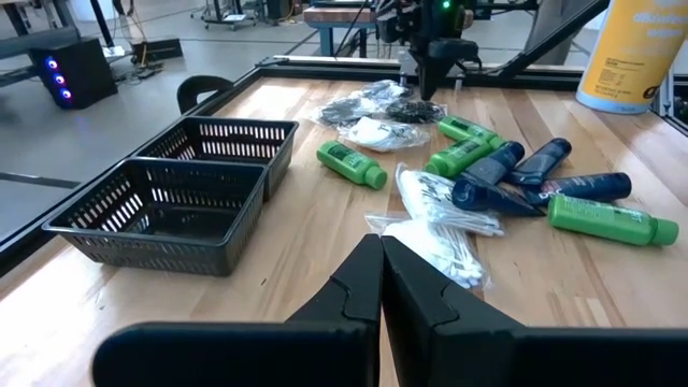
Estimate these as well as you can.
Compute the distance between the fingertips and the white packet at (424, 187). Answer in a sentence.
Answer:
The gap is 25.0 cm.
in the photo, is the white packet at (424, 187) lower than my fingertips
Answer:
No.
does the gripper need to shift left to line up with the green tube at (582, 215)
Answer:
No.
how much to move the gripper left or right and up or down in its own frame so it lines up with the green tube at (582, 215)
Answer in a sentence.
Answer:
Go 21.6 cm to the right and 7.5 cm down.
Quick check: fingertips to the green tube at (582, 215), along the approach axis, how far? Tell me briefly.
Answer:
Close to 20.9 cm.
